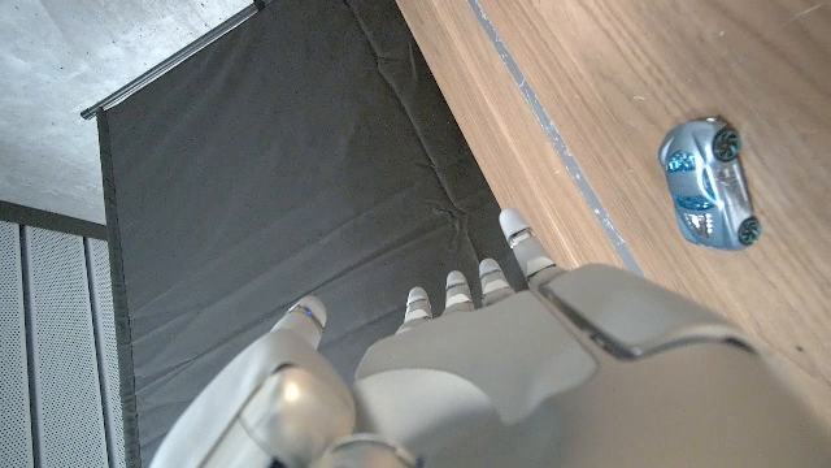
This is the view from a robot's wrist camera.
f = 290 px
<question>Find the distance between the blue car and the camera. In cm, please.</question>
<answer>16.2</answer>
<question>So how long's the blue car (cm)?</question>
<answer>6.9</answer>
